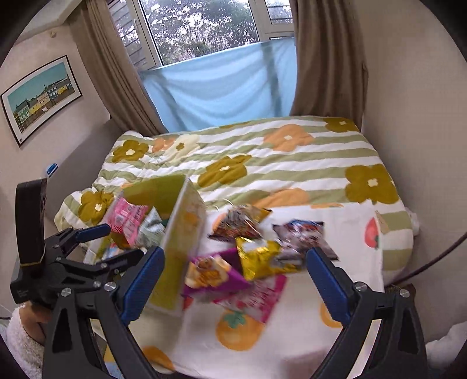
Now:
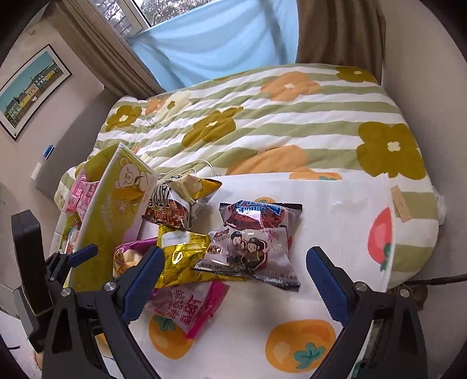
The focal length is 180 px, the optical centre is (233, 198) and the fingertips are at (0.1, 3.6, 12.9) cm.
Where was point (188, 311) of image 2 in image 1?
[263, 299]
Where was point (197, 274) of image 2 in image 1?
[271, 269]
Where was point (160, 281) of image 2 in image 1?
[250, 276]
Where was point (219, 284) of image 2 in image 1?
[281, 276]
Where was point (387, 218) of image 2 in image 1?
[375, 230]
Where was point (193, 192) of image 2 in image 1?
[255, 217]
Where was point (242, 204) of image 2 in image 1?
[295, 221]
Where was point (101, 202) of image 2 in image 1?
[178, 223]
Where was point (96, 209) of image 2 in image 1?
[174, 229]
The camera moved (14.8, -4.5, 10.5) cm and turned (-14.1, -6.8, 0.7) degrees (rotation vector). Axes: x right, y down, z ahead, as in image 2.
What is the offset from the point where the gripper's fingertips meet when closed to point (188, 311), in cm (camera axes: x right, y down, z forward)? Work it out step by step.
Same point in image 1: (263, 299)
Lens distortion: too large to triangulate
Estimated depth ≈ 19.6 cm
Right of the camera ≈ -5.8 cm
Down from the camera ≈ 14.8 cm
From the fingertips = (right, down, depth) - fingertips = (-5.8, 14.8, 19.6) - (0.1, 3.6, 12.9) = (-5.9, 11.2, 6.7) cm
Between the fingers? no
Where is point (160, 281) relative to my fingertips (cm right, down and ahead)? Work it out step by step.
Same point in image 1: (250, 276)
Lens distortion: too large to triangulate
Estimated depth ≈ 18.4 cm
Right of the camera ≈ -8.6 cm
Down from the camera ≈ 9.7 cm
From the fingertips = (right, down, depth) - fingertips = (-8.6, 9.7, 18.4) - (0.1, 3.6, 12.9) = (-8.7, 6.1, 5.5) cm
Between the fingers? no
